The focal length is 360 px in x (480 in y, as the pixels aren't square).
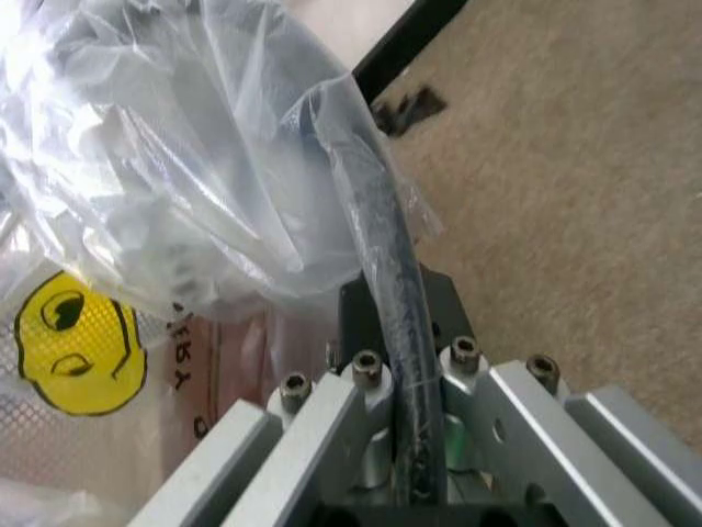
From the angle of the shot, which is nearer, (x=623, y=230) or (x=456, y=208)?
(x=623, y=230)

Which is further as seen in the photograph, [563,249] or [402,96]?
[402,96]

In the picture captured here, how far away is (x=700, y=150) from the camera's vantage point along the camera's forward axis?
0.944 ft

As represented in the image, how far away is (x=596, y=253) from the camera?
314mm

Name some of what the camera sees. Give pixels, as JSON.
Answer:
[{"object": "black rim wire", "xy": [384, 273]}]

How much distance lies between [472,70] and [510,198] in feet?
0.441

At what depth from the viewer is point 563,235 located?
1.091 feet

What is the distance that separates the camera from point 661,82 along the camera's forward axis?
0.313 meters

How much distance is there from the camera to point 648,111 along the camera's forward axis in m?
0.314

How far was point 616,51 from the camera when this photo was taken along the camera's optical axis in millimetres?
339

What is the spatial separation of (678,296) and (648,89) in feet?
0.473

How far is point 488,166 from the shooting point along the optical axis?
38.8 cm

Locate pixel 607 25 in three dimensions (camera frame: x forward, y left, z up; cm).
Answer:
(34.9, -25.8, 17.7)

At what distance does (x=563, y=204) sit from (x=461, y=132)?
12.9cm

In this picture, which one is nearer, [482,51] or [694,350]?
[694,350]

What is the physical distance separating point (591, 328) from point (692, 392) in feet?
0.225

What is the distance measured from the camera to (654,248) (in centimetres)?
29.0

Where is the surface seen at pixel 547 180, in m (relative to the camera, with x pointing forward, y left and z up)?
(0.350, -0.199, 0.063)
